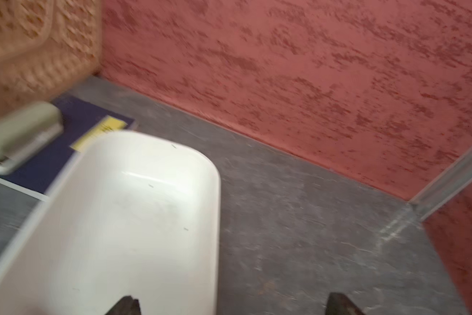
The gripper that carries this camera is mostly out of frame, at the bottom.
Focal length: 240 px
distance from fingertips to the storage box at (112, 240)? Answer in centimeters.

23.1

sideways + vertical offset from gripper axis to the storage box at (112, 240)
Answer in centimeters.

13.8 to the left / 10.2 down

